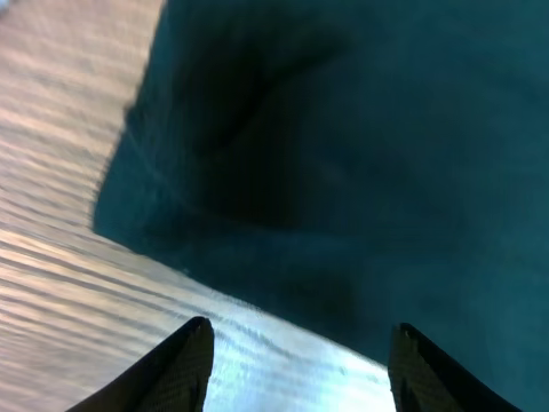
Operator: So how far is the point at x=108, y=46 from the point at x=541, y=227 in centimetres? Format: JSON
Robot: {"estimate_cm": 16.1}
Operator: So how far is the point at x=455, y=77 from the point at x=323, y=239 in centimetres? Format: JSON
Robot: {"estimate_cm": 7.0}
Operator: So how far is the point at x=24, y=100 from the point at x=136, y=228 in centimetres? Format: JSON
Robot: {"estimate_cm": 6.0}
Operator: How far is the point at x=455, y=77 from me, looking through this camera in centimetres? Format: JSON
Robot: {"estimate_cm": 11.5}
Operator: For this image, determine the depth of the point at x=136, y=228. (in centimetres) Format: JSON
Robot: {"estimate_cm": 14.1}
Operator: Checking: how far is the point at x=24, y=100 from my camera right now in centimetres? Format: JSON
Robot: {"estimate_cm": 13.8}
Operator: Checking: how far is the point at x=541, y=227 from my camera right now in centimetres? Format: JSON
Robot: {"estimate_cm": 12.1}
